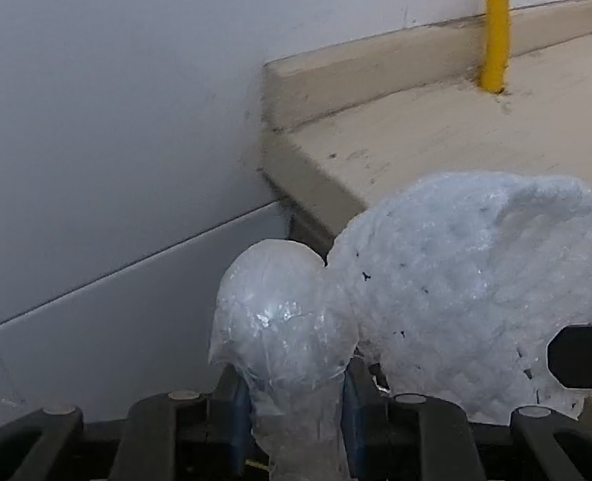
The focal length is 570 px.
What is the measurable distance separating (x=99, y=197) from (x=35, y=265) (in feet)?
0.189

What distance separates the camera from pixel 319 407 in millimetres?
128

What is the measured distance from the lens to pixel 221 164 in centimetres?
35.9

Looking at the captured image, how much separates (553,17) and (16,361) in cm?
55.5

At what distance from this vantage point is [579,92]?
0.444 metres

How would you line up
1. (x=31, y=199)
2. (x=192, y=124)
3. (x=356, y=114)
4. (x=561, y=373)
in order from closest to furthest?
(x=561, y=373)
(x=31, y=199)
(x=192, y=124)
(x=356, y=114)

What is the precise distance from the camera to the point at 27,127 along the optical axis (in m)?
0.262

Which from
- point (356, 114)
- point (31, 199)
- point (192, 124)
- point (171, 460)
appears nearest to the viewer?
point (171, 460)

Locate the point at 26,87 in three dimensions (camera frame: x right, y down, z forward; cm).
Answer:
(-13.1, -7.4, 24.9)

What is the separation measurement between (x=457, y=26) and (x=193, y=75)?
21.7cm

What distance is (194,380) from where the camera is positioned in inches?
19.30

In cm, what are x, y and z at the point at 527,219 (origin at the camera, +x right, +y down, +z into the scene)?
(5.6, -0.5, 13.1)

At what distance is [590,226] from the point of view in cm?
13.4

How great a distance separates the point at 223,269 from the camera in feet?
1.386

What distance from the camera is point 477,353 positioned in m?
0.139

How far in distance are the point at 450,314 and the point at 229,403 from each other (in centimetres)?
6.1

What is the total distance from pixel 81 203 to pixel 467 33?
30.7 centimetres

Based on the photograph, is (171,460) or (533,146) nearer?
(171,460)

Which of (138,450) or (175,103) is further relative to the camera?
(175,103)

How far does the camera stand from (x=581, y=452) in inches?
3.06

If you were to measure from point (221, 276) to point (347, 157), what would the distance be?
146 millimetres

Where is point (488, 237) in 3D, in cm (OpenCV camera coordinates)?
(4.5, -0.1, 12.8)

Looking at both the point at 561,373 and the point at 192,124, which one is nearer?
the point at 561,373
